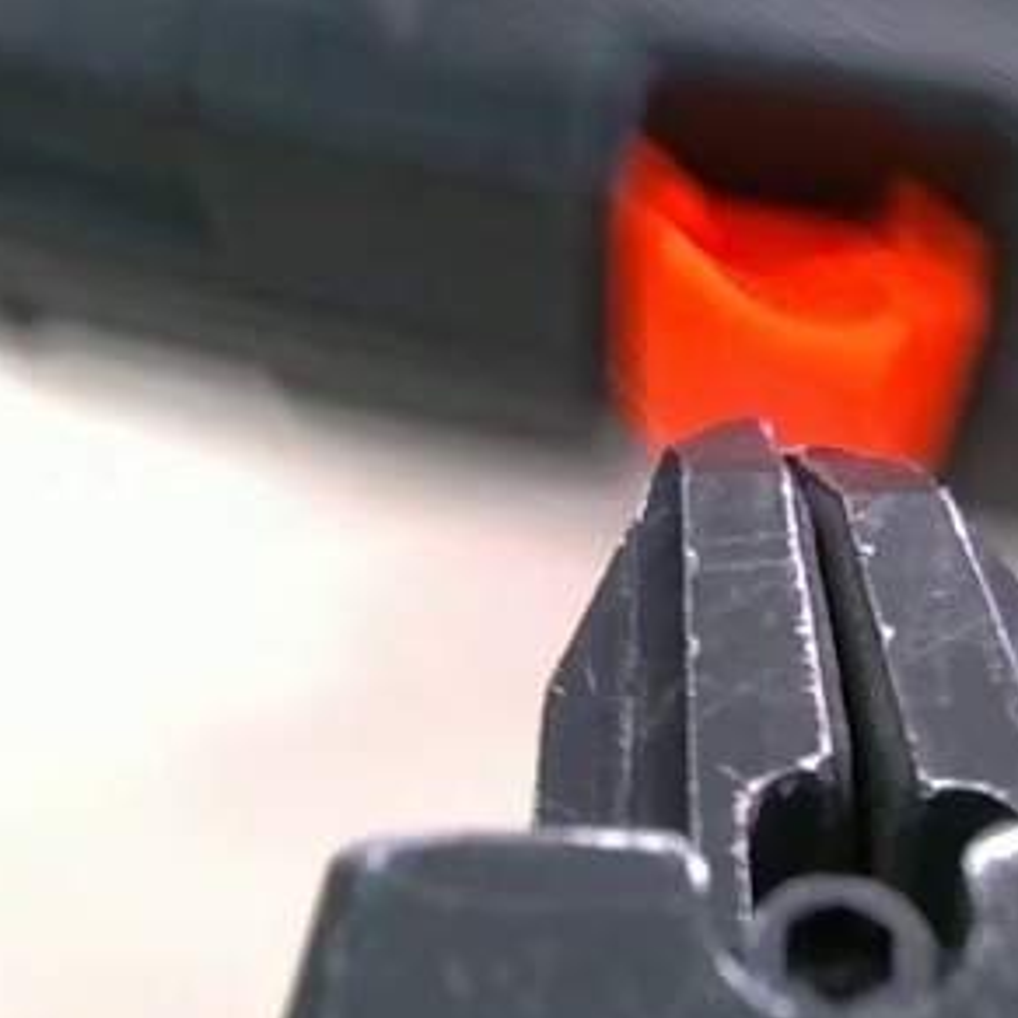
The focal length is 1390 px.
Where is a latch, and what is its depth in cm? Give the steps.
Location: (788, 306)
Edges: (609, 292), (993, 316)
Apparent size = sqrt((993 - 609)^2 + (316 - 292)^2) = 385 px
True size: about 3.3 cm
Distance from the camera = focal length * true size / apparent size = 1390 * 3.3 / 385 = 11.9 cm
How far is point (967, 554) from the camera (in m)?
0.079
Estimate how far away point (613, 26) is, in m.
0.112
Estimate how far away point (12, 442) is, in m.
0.169
